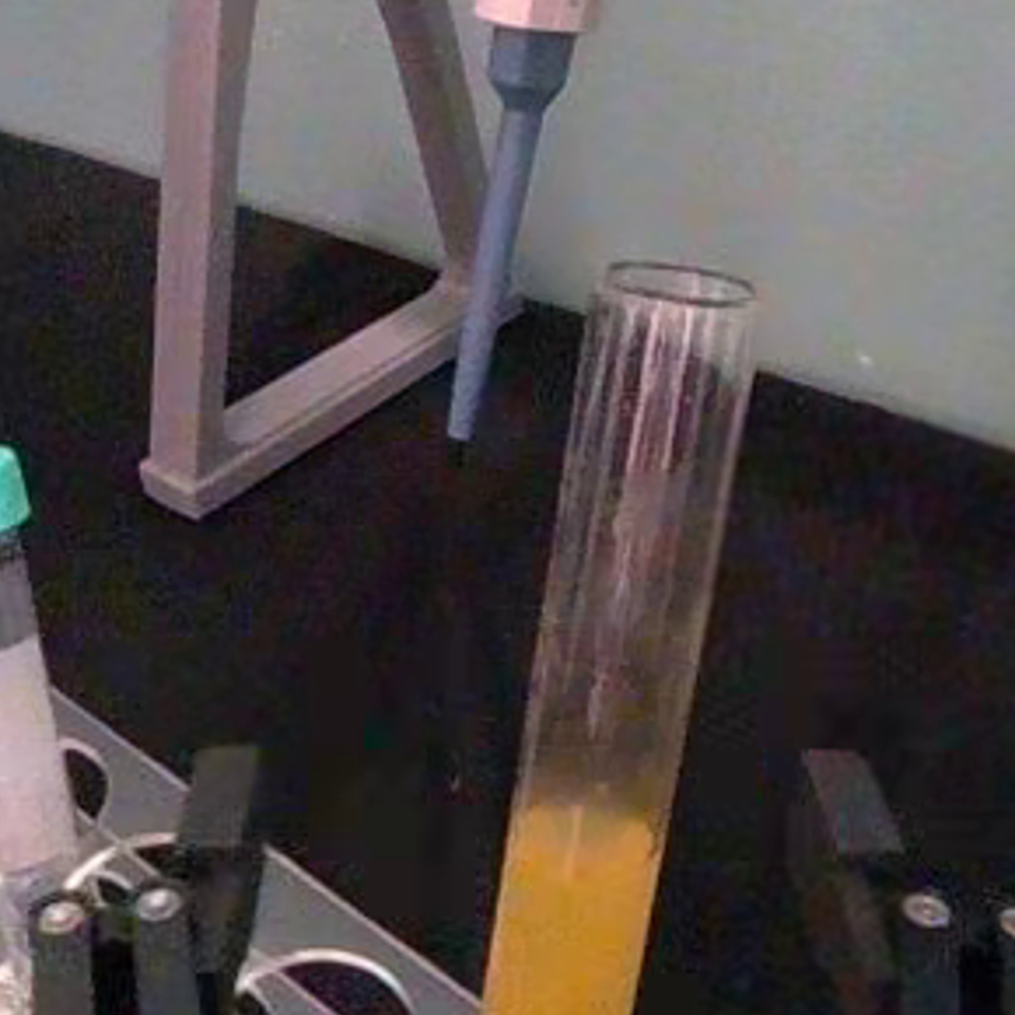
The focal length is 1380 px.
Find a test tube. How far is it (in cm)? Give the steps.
Pixel: (666, 365)
Opposite edges: (538, 660), (690, 685)
Span in the image = √((690 − 538)² + (685 − 660)²) = 154 px
Actual span ≈ 1.6 cm
Distance from the camera = focal length × actual span / span in the image = 1380 × 1.6 / 154 = 14.3 cm
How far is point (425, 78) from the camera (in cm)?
45.7
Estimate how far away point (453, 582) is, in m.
0.388
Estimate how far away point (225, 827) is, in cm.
14.7
